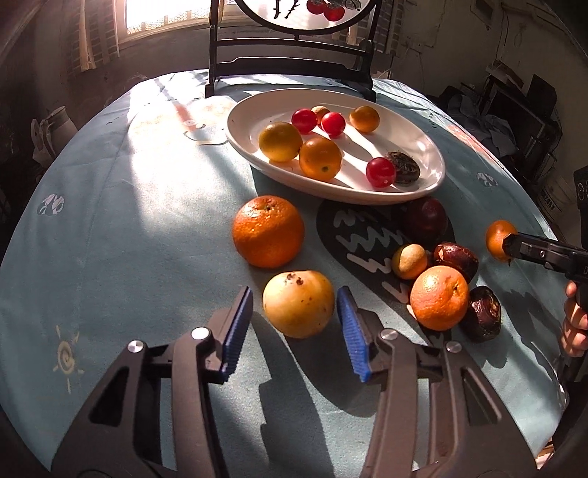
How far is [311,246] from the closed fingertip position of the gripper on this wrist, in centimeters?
4.3

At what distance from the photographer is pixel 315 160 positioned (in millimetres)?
174

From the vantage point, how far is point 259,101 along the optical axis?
0.266m

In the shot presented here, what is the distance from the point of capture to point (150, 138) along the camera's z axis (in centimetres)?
21.9

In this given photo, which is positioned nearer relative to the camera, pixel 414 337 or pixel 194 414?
pixel 194 414

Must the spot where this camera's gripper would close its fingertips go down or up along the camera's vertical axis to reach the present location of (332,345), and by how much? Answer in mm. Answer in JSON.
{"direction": "down", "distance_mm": 31}

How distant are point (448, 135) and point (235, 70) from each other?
1.506 ft

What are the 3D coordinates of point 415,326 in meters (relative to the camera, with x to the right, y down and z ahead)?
(0.083, 0.064, 0.129)

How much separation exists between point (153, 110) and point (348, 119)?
1.009 feet

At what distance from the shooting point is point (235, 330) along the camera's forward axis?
0.084m

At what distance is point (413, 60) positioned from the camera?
2.843 feet

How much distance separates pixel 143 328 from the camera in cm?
10.6

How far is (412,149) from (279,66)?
0.332m

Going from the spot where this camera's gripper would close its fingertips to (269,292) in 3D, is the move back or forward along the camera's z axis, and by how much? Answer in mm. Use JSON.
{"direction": "back", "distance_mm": 22}

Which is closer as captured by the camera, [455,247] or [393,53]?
[455,247]

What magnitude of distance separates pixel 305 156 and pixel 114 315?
18.6cm

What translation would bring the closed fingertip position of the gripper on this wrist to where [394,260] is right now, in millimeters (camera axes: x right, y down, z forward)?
(72, -15, 20)

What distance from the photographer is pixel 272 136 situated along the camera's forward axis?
7.33 inches

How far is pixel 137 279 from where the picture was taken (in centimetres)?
12.4

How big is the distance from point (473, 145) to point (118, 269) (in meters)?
0.608

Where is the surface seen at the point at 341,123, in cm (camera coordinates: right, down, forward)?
(5.7, -13.1, 24.3)

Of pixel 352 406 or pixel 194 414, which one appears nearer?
pixel 194 414

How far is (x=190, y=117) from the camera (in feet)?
0.860

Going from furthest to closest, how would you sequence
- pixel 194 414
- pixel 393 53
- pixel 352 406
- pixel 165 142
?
pixel 393 53 > pixel 165 142 > pixel 352 406 > pixel 194 414

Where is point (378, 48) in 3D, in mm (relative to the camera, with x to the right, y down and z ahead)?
(379, -833, 712)

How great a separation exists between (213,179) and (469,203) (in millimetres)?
302

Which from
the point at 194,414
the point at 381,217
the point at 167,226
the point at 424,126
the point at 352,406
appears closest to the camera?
the point at 194,414
